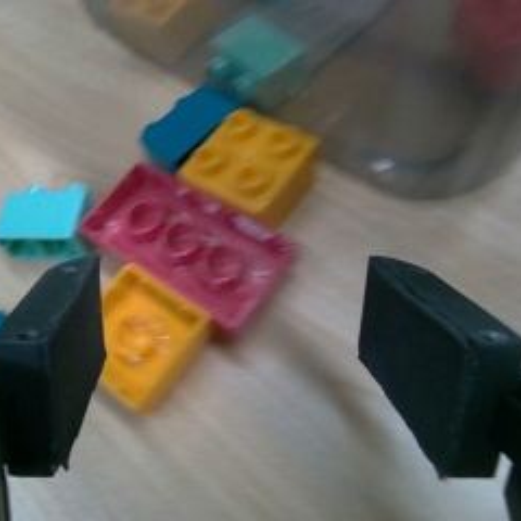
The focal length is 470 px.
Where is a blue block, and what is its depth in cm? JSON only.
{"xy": [176, 133], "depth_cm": 16.3}
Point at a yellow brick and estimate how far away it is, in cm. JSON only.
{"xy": [250, 168], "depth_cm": 14.0}
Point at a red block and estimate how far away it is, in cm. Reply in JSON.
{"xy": [213, 255], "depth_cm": 14.1}
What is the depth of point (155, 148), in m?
0.162
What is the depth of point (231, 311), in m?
0.133
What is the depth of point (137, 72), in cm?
20.8
